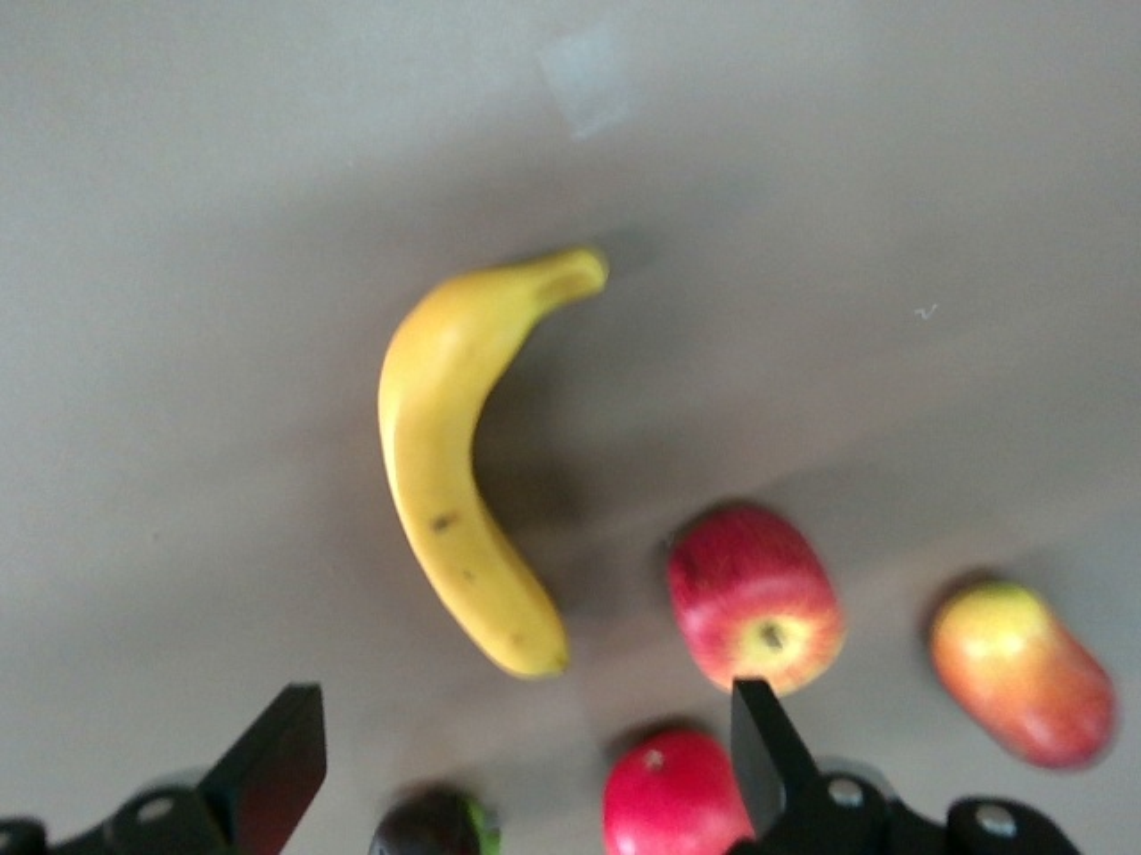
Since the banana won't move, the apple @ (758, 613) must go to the left in the image to meet it.
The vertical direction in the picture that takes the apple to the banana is up.
